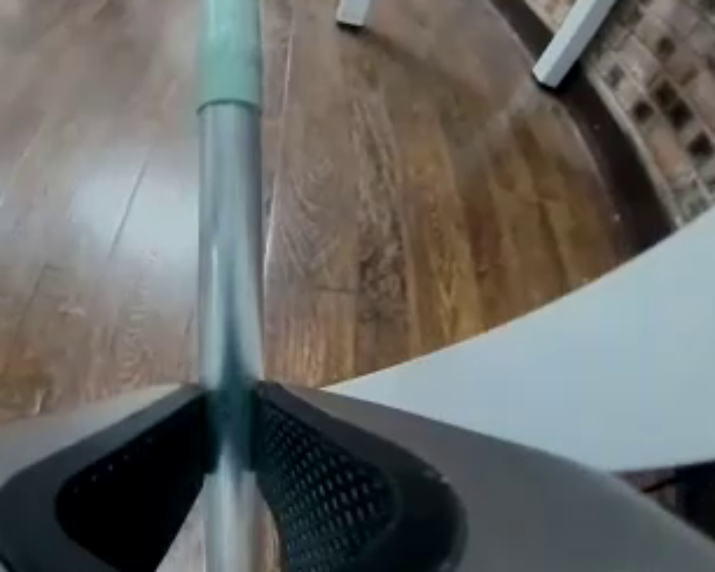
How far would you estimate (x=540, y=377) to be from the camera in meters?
0.119

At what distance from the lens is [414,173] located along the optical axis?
0.499m

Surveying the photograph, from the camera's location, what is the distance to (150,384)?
0.284m

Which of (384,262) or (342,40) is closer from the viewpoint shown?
(384,262)

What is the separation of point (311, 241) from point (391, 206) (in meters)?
0.124

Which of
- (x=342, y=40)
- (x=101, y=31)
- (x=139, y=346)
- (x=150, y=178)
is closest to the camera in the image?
(x=139, y=346)

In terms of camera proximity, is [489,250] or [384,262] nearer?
[384,262]

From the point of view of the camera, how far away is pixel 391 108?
0.543 metres

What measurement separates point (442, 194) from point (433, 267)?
0.390 ft

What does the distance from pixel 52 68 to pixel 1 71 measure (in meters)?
0.101

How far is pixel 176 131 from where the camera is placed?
383mm

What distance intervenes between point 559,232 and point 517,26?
739 millimetres

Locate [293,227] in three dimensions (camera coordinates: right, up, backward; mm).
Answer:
(-71, 66, -396)

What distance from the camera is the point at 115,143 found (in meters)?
0.344

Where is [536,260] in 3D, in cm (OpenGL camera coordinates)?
(25.7, 2.9, -52.2)

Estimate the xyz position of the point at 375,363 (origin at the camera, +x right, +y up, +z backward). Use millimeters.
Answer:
(19, -78, -377)

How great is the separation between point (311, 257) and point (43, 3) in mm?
779

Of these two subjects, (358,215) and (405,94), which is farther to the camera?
(405,94)

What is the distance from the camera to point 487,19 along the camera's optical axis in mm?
884

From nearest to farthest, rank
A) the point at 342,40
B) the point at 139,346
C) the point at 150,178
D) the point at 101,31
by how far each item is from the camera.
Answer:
the point at 139,346 → the point at 150,178 → the point at 101,31 → the point at 342,40

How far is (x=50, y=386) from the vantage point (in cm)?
24.3

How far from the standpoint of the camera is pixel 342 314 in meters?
0.382

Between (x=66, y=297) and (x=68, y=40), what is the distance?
1.611ft
